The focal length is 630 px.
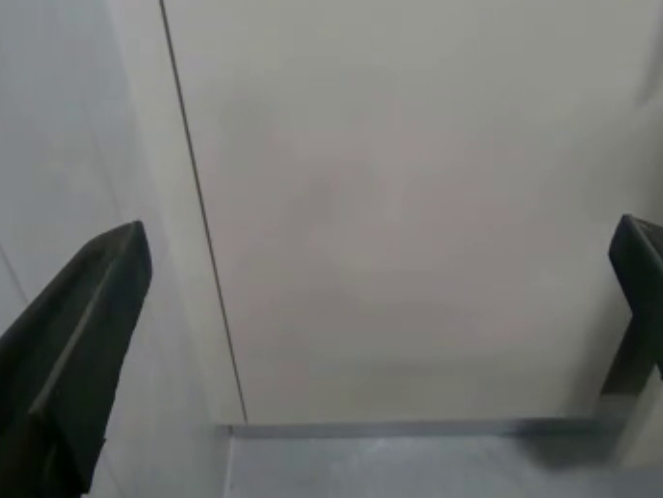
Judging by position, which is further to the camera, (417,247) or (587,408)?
(587,408)

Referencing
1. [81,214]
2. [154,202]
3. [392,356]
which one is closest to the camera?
[81,214]

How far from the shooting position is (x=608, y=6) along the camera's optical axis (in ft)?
1.349

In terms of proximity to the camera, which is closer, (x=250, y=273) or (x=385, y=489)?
(x=250, y=273)

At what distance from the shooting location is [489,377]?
674 millimetres

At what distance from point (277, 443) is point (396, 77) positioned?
1.721ft

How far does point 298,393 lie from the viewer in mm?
682

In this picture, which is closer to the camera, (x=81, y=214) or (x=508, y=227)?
(x=81, y=214)

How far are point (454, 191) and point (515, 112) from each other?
0.263 feet

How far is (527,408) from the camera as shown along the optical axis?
72.0 cm

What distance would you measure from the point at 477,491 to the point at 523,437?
0.312 feet

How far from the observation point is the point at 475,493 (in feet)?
2.522

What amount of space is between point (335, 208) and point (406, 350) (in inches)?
7.71

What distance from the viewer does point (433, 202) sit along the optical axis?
51.7cm

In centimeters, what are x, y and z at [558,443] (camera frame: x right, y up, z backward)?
(29.7, -25.3, -80.1)

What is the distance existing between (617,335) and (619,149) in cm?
23.3

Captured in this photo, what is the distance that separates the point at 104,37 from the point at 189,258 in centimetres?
21.2

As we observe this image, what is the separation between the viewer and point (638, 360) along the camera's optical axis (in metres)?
0.684

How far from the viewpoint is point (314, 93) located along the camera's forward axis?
45.5cm

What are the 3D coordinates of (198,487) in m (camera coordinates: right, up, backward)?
(-0.134, -0.242, -0.626)

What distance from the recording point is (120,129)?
0.421m

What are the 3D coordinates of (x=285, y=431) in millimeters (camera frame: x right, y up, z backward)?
(-58, -236, -799)

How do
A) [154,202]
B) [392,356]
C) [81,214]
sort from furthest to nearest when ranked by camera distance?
[392,356] > [154,202] > [81,214]
